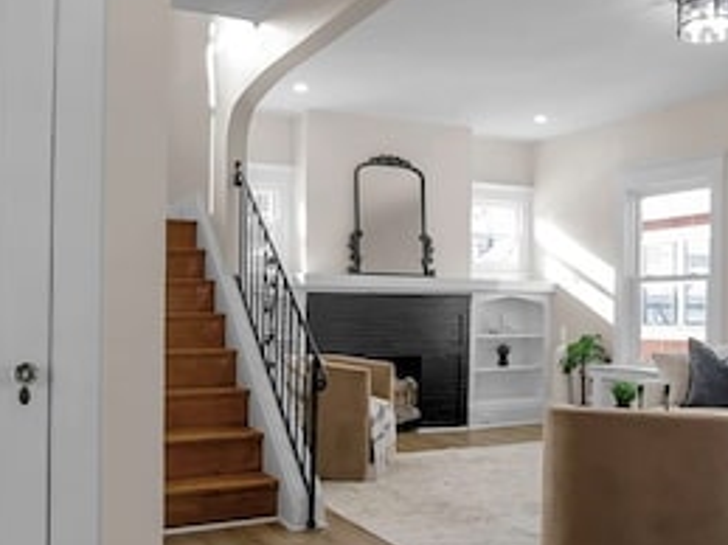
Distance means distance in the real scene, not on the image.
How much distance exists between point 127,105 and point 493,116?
5.54 metres

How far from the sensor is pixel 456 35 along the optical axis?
5.21 m

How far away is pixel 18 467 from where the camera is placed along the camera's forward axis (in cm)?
214

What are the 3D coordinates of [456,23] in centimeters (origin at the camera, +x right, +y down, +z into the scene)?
(54, -146, 500)

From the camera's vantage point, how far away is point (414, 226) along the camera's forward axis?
773cm

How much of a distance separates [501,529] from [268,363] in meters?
1.65

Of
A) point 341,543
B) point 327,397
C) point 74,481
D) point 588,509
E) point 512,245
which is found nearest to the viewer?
point 74,481

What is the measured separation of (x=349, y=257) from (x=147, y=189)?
511cm

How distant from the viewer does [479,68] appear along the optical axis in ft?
19.6

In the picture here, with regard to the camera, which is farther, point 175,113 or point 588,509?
point 175,113

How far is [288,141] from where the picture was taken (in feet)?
24.7

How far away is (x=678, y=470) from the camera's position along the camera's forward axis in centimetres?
261

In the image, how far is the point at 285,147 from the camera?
24.6 feet

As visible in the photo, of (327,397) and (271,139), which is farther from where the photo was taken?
(271,139)

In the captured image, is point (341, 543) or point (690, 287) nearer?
point (341, 543)

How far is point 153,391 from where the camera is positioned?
7.73 feet

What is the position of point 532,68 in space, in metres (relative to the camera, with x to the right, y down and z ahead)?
(1.17, -1.42, 5.95)

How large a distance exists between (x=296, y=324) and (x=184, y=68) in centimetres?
276

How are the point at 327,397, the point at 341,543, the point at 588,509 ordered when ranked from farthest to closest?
the point at 327,397 > the point at 341,543 > the point at 588,509

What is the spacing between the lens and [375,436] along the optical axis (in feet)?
17.3

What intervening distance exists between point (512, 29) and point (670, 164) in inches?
99.3

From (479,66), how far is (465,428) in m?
3.31

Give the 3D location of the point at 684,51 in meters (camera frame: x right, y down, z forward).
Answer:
(2.05, -1.41, 5.49)
